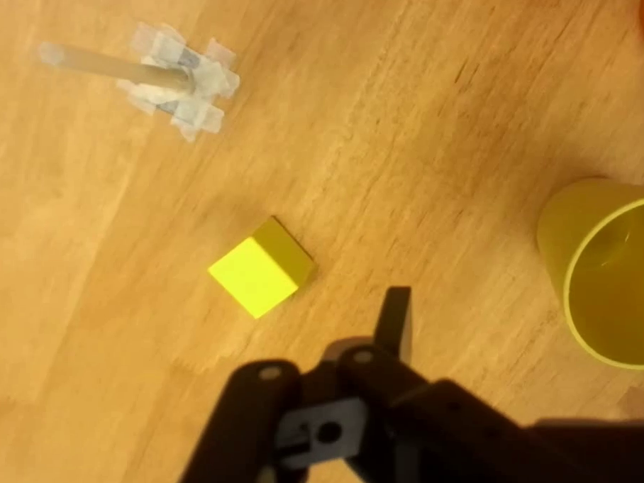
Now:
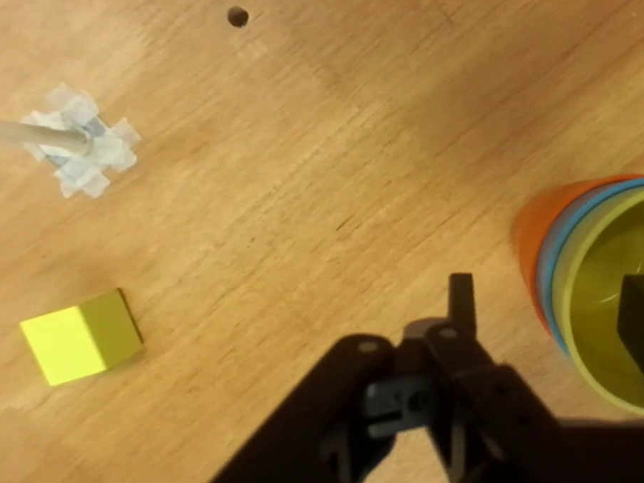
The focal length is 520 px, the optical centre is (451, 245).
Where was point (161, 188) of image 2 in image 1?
[273, 100]
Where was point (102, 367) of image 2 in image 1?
[291, 291]
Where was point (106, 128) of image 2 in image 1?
[199, 55]
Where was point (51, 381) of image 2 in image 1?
[254, 315]
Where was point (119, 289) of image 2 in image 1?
[273, 216]
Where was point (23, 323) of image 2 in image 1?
[209, 270]
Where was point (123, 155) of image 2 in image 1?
[225, 79]
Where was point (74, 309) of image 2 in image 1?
[248, 241]
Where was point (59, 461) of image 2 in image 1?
hidden
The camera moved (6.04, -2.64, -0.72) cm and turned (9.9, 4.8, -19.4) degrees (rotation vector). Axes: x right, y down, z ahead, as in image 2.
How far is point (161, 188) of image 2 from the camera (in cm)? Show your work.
Same point in image 1: (273, 100)
Lens distortion: small
Without the rotation = (273, 100) rotated by (-9.9, -4.8, 19.4) degrees = (276, 132)
Disparity in x = 276 - 161 = 115 px
Pixels from centre = 276 - 451 = -175 px
Depth = (focal length * move right - pixels from centre * move ahead) / disparity = (520 * 6.04 - (-175) * (-0.72)) / 115 = (3140.8 - 126) / 115 = 3014.8 / 115 = 26.2 cm
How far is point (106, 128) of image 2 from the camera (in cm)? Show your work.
Same point in image 1: (199, 55)
Lens distortion: small
Without the rotation = (199, 55) rotated by (-9.9, -4.8, 19.4) degrees = (223, 68)
Disparity in x = 223 - 106 = 117 px
Pixels from centre = 223 - 451 = -228 px
Depth = (focal length * move right - pixels from centre * move ahead) / disparity = (520 * 6.04 - (-228) * (-0.72)) / 117 = (3140.8 - 164.16) / 117 = 2976.64 / 117 = 25.4 cm
